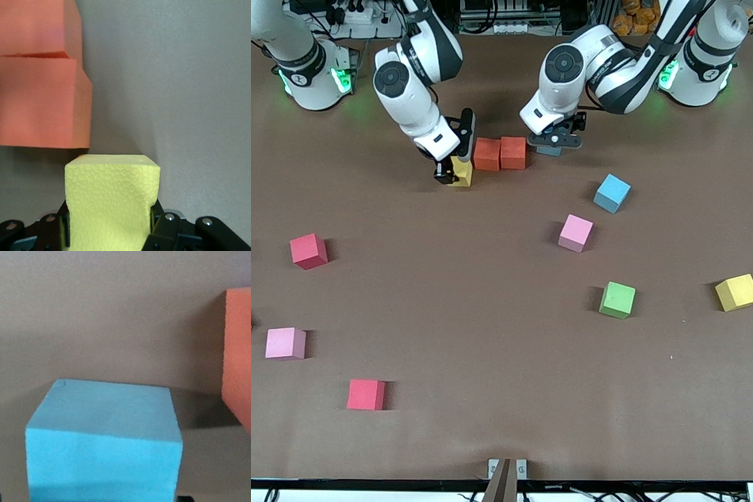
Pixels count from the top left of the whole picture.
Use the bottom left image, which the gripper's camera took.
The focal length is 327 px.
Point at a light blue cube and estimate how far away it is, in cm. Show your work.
Pixel: (102, 463)
Endpoints: (26, 456), (178, 473)
Span in pixels = √((178 - 26)² + (473 - 456)²) = 153 px
Physical span ≈ 6.0 cm
Distance = focal length · physical span / span in pixels = 327 · 6.0 / 153 = 12.8 cm
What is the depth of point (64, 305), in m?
0.161
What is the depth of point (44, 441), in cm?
12.5
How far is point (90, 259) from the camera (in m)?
0.152
